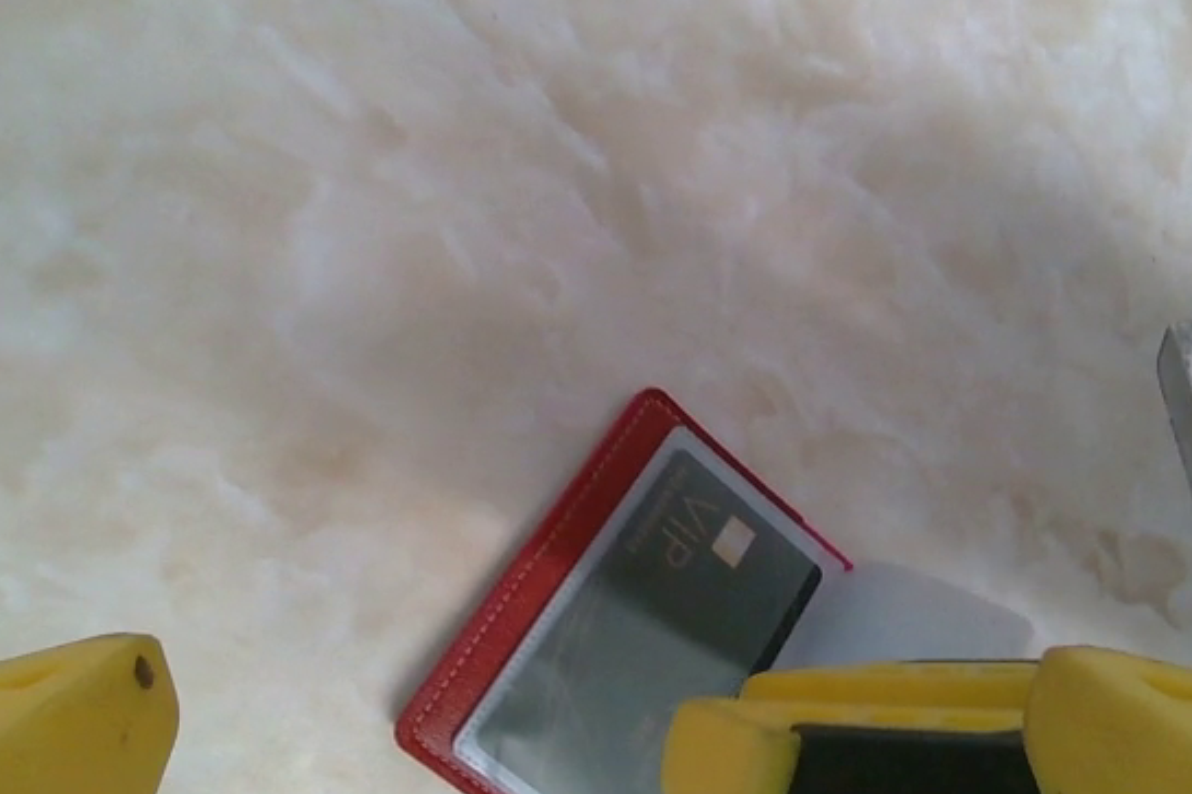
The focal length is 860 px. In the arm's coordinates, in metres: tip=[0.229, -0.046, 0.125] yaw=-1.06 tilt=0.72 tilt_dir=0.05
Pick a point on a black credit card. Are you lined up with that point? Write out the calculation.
Black credit card: pixel (698, 591)
Where the gripper would land if it went straight down: (416, 597)
Gap right in the picture ≈ 0.068 m
Gap up in the picture ≈ 0.001 m
Picture right, in the arm's axes = (cos(yaw), sin(yaw)) = (cos(-1.06), sin(-1.06)) = (0.489, -0.872)
Picture up, in the arm's axes = (-sin(yaw), cos(yaw)) = (0.872, 0.489)
Move = gap right × picture right + gap up × picture up = 0.068 × (0.489, -0.872) + 0.001 × (0.872, 0.489) = (0.034, -0.059) m
Goal = tip + move = (0.229, -0.046) + (0.034, -0.059) = (0.263, -0.105) m
Distance to move = √(0.034² + (-0.059)²) = 0.068 m
Lined up (within 0.02 m)? 0.068 ≥ 0.02, so no
